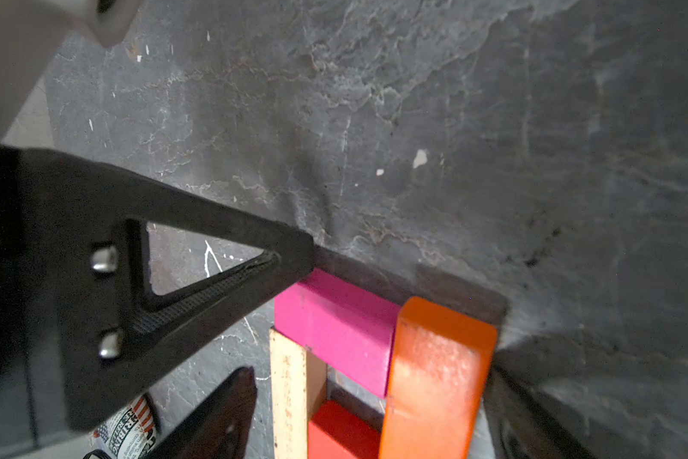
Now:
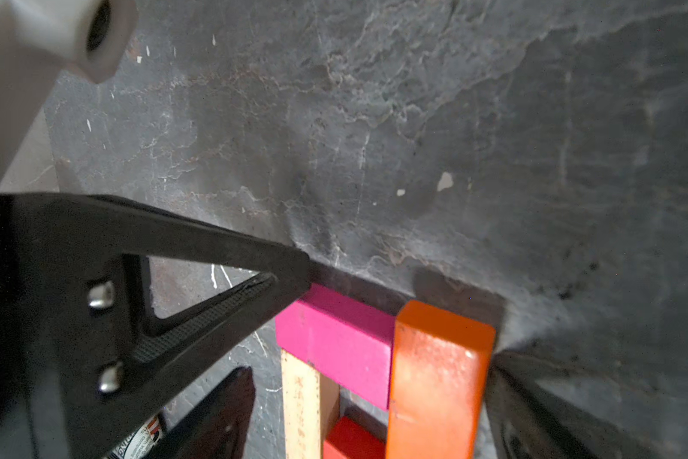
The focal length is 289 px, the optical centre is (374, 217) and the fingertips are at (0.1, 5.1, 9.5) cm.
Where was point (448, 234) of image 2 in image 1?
[424, 210]
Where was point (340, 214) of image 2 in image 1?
[325, 197]
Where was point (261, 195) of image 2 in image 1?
[251, 183]
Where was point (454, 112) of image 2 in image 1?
[426, 92]
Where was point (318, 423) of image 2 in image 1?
[304, 402]
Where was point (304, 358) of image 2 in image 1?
[300, 341]
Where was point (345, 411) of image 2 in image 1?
[331, 393]
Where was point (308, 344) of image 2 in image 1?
[306, 327]
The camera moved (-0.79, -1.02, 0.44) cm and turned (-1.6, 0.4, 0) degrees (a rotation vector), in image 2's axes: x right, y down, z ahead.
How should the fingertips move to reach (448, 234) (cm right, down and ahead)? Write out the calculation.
Same point in image 1: (424, 210)
Lens distortion: small
Without the rotation = (424, 210) rotated by (1.6, -0.4, 0) degrees = (422, 202)
Disparity in y = 202 − 234 = -32 px
Pixels from centre = 202 − 217 = -15 px
Depth = (focal length × move down − pixels from centre × move ahead) / disparity = (289 × (-1.02) − (-15) × 0.44) / (-32) = (-294.78 − (-6.6)) / (-32) = -288.18 / (-32) = 9.0 cm
Right of the camera = (x − centre x) × depth / focal length = (448 − 374) × 9.0 / 289 = 2.3 cm
Down from the camera = (y − centre y) × depth / focal length = (234 − 217) × 9.0 / 289 = 0.5 cm
From the fingertips = (right, down, depth) − fingertips = (2.3, 0.5, 9.0) − (0.1, 5.1, 9.5) = (2.2, -4.6, -0.5) cm
Between the fingers? no
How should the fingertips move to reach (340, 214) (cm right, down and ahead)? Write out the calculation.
Same point in image 1: (325, 197)
Lens distortion: small
Without the rotation = (325, 197) rotated by (1.6, -0.4, 0) degrees = (323, 189)
Disparity in y = 189 − 214 = -25 px
Pixels from centre = 189 − 217 = -28 px
Depth = (focal length × move down − pixels from centre × move ahead) / disparity = (289 × (-1.02) − (-28) × 0.44) / (-25) = (-294.78 − (-12.32)) / (-25) = -282.46 / (-25) = 11.3 cm
Right of the camera = (x − centre x) × depth / focal length = (340 − 374) × 11.3 / 289 = -1.3 cm
Down from the camera = (y − centre y) × depth / focal length = (214 − 217) × 11.3 / 289 = -0.1 cm
From the fingertips = (right, down, depth) − fingertips = (-1.3, -0.1, 11.3) − (0.1, 5.1, 9.5) = (-1.4, -5.2, 1.8) cm
Between the fingers? no
